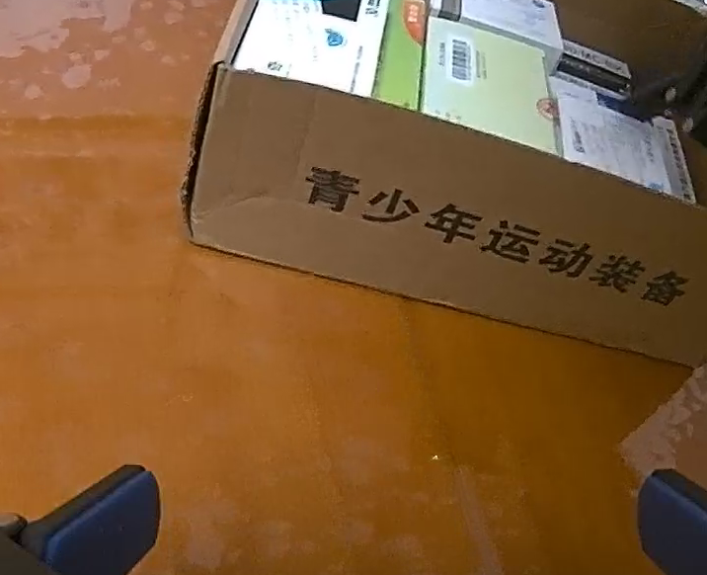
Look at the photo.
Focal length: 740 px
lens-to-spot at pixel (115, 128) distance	36.7 centimetres.
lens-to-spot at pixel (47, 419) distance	26.8 centimetres.
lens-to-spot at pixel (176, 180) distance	35.7 centimetres.
